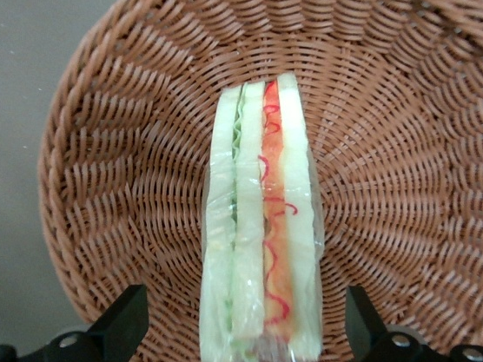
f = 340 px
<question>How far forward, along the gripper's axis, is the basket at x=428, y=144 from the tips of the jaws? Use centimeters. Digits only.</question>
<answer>7.0</answer>
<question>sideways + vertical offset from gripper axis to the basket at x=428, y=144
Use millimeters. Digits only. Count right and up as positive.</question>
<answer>[115, 67]</answer>
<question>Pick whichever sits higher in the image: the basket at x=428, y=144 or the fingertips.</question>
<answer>the basket at x=428, y=144</answer>
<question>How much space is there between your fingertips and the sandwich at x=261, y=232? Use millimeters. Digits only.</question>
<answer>38</answer>
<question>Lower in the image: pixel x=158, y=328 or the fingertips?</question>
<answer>pixel x=158, y=328</answer>
